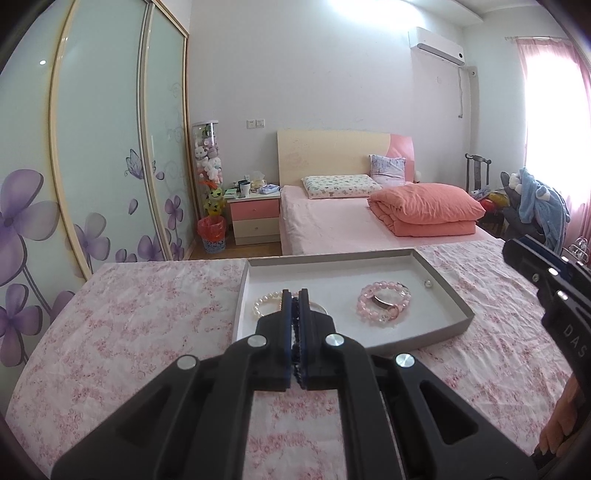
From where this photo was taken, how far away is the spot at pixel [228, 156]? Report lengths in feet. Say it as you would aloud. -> seven feet
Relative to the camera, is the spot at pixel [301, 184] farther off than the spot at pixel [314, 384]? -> yes
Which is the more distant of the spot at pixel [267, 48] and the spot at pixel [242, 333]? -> the spot at pixel [267, 48]
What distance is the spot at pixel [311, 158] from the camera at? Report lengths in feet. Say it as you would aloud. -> seven feet
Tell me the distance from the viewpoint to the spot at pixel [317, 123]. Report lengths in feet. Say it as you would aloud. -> seven feet
